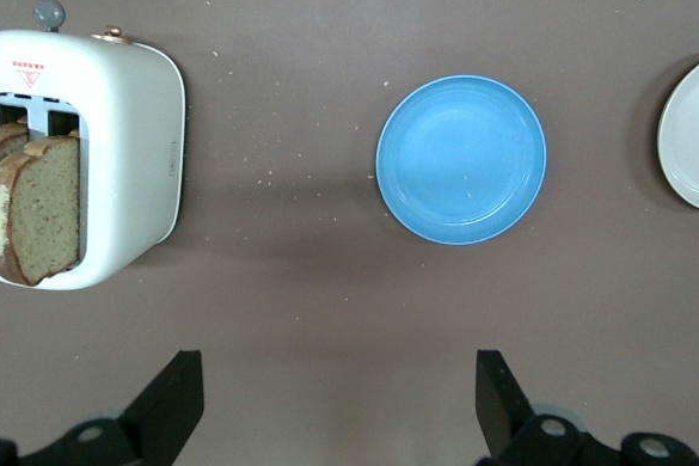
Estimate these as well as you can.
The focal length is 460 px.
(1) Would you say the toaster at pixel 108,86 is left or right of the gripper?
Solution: left
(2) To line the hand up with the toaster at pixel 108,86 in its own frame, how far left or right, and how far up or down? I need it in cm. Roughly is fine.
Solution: left 21 cm; up 12 cm
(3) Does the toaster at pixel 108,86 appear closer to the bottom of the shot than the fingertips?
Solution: no
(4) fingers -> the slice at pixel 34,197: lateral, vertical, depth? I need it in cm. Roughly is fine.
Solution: left 24 cm; up 4 cm; forward 18 cm
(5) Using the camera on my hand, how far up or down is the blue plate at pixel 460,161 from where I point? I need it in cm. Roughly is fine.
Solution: up 5 cm
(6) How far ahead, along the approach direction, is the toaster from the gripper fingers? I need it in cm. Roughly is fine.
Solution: approx. 23 cm
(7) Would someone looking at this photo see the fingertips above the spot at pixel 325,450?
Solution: yes
